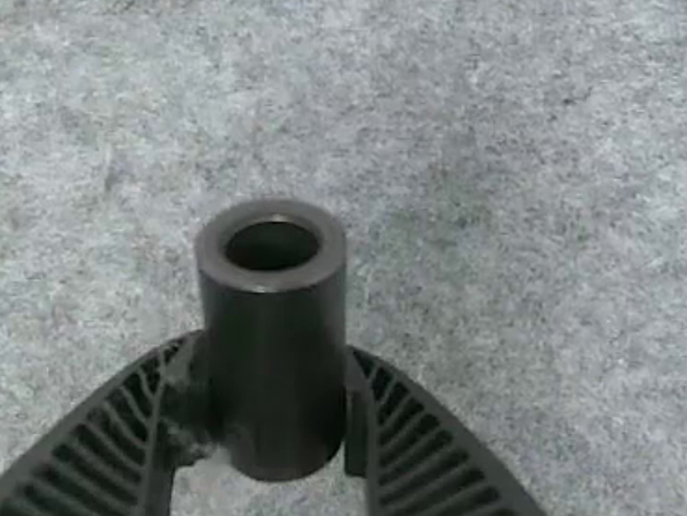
How far does the black sleeve at pixel 269,291 lie from the point of view of this shot, in cm? Use a full sentence.
Answer: The black sleeve at pixel 269,291 appears at a camera distance of 10.7 cm.
Which is closest to the camera between point 613,45 and point 306,332? Use a full sentence.
Answer: In the comparison between point 613,45 and point 306,332, the closer to the camera is point 306,332.
Relative to the camera, is point 120,140 nearer than point 332,285?
Answer: no
